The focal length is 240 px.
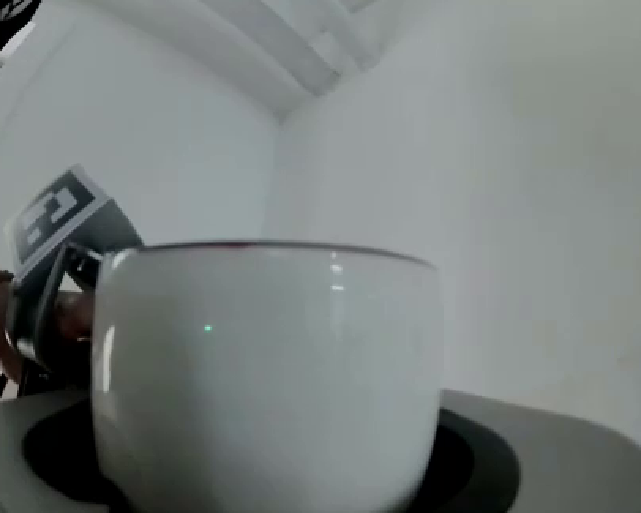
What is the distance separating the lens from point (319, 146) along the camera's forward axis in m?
0.860

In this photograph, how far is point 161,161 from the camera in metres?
0.623

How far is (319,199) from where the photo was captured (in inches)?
31.04

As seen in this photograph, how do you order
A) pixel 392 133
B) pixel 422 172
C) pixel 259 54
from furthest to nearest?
pixel 259 54
pixel 392 133
pixel 422 172

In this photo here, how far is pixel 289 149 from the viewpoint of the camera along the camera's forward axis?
0.968m

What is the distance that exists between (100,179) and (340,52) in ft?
3.227

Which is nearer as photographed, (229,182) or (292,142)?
(229,182)

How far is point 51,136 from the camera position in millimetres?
349

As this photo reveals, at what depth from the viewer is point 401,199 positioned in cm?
61.5

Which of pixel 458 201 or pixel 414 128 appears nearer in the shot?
pixel 458 201

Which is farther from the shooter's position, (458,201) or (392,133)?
(392,133)

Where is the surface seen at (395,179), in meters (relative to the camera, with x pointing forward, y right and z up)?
(0.640, 0.206, 0.206)

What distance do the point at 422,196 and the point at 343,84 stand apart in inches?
24.76

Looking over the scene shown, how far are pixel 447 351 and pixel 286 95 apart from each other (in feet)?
3.642

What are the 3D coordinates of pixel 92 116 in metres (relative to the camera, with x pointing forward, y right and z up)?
(0.442, -0.653, 0.449)

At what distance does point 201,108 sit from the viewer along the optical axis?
0.745 m

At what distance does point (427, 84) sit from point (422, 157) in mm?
268

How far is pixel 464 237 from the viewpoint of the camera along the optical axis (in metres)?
0.503

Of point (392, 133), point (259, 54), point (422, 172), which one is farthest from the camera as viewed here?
point (259, 54)

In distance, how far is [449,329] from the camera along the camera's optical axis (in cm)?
47.3

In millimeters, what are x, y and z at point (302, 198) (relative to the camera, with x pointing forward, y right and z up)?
(840, -60, 209)

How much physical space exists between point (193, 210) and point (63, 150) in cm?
44.8

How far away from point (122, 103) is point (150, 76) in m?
0.171
